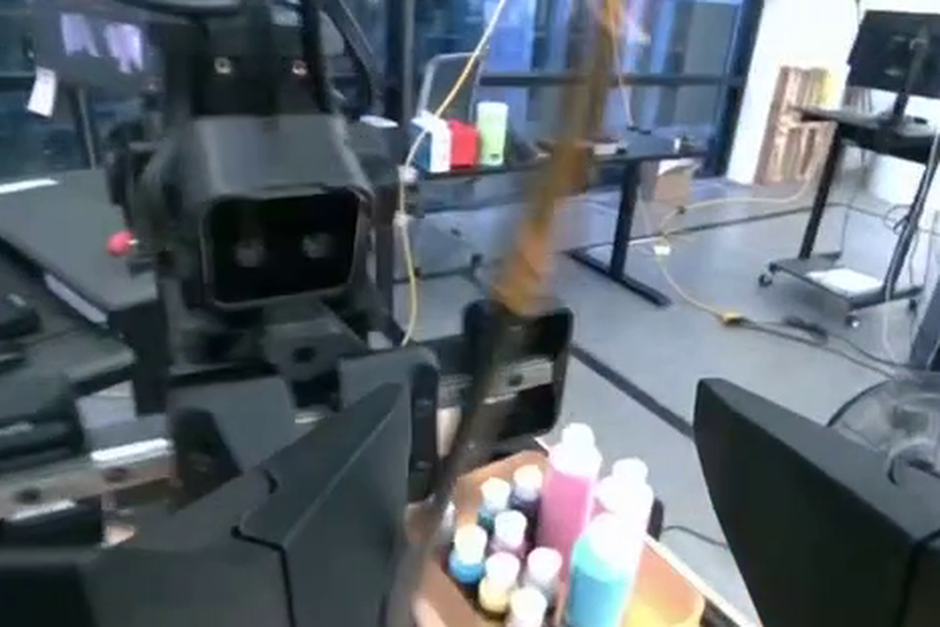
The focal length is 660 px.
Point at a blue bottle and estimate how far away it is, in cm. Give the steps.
Location: (603, 561)
Endpoints: (570, 579), (632, 590)
Size in pixels = sqrt((632 - 570)**2 + (590 - 579)**2) = 63 px
Physical size ~ 4.9 cm
Distance from the camera = focal length * physical size / size in pixels = 660 * 4.9 / 63 = 51.3 cm
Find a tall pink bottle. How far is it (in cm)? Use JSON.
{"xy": [577, 456], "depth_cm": 61.3}
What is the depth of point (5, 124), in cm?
298.7
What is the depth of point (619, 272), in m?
3.460
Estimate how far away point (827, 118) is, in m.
3.121
